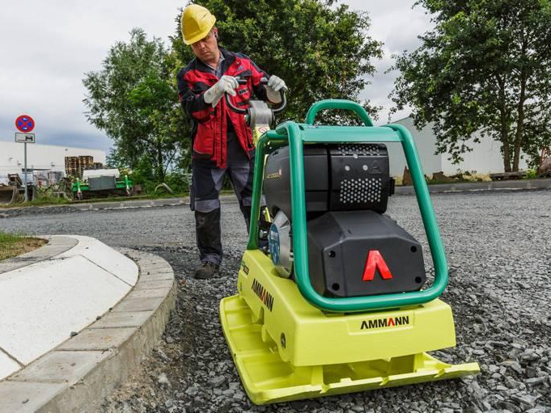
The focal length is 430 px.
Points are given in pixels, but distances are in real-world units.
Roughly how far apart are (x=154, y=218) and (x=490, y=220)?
19.0 feet

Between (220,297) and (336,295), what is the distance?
1521 millimetres

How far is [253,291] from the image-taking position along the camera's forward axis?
6.90 ft

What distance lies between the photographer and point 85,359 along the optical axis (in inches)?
61.5

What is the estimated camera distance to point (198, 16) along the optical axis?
9.20 feet

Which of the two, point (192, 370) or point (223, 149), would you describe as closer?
point (192, 370)

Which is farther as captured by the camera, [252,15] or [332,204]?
[252,15]

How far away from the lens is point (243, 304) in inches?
97.5

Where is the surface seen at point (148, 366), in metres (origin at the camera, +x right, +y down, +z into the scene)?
(-0.55, 0.70, 1.87)

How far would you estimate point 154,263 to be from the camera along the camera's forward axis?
307 cm

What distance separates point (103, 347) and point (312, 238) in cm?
91

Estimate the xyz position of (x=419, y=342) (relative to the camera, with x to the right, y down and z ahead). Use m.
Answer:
(0.51, 0.49, 1.53)

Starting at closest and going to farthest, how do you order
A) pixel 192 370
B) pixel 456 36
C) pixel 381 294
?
pixel 381 294
pixel 192 370
pixel 456 36

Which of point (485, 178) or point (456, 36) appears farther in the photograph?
point (485, 178)

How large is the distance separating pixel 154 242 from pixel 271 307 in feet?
12.0

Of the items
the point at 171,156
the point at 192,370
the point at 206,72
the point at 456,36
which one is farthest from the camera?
the point at 171,156

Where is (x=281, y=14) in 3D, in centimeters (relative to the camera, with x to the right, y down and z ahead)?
(22, -658, 1472)

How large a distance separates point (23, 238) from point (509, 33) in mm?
14196

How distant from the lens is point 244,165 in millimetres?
3248

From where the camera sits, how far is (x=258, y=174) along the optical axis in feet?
7.50

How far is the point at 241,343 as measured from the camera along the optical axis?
2033 millimetres

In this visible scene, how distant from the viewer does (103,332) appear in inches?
71.5

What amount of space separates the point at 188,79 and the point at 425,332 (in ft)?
7.42
